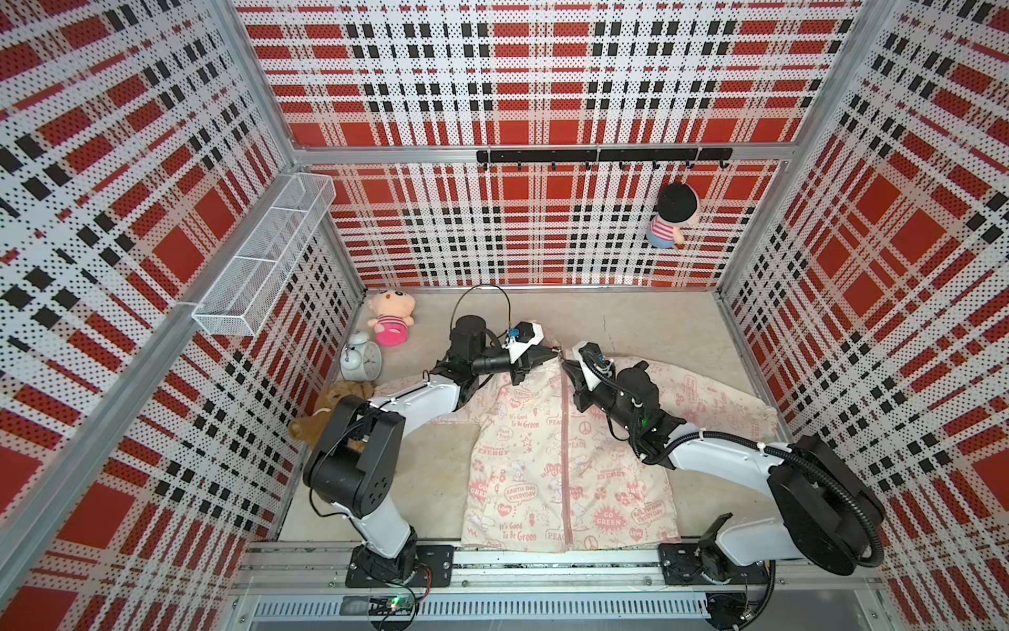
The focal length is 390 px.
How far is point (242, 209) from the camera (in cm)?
77.4
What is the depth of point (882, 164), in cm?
72.3
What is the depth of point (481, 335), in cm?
70.9
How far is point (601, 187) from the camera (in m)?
1.015
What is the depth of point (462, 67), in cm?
79.3
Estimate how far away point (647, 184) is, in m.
1.012
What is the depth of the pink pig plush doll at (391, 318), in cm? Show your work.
Endpoints: (391, 289), (391, 346)
Actual span ≈ 16.7 cm
Apparent span = 346 − 289 = 57 px
Distance from the camera = focal length × actual span ÷ apparent span = 390 × 16.7 ÷ 57 = 114.3 cm
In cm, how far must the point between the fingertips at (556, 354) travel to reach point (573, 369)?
5.1
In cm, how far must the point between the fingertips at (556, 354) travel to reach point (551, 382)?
9.3
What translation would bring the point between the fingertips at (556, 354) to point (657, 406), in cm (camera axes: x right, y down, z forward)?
16.5, 8.0, -14.3
